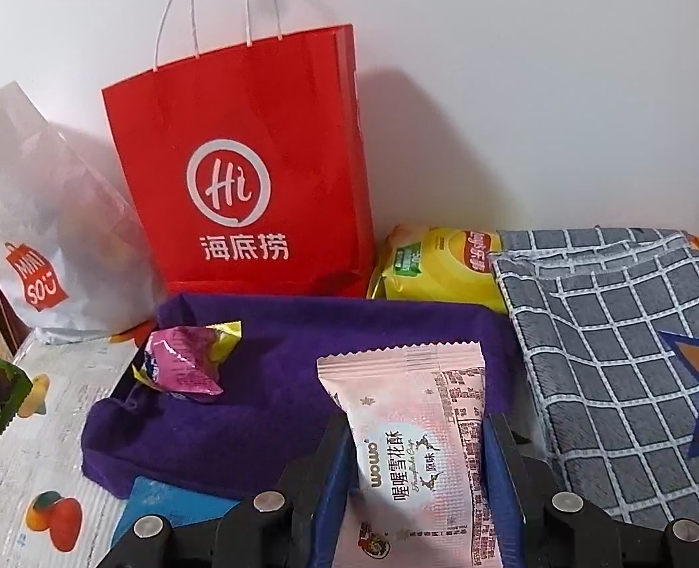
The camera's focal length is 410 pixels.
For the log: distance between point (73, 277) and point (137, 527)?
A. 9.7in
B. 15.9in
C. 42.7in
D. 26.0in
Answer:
B.
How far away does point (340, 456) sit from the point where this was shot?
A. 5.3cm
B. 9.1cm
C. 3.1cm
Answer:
B.
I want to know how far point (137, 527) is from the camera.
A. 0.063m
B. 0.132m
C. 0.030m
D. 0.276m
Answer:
A.
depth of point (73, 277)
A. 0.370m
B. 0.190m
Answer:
A.
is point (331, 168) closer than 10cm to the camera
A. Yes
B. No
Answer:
B.
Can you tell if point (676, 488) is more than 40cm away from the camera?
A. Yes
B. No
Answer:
B.
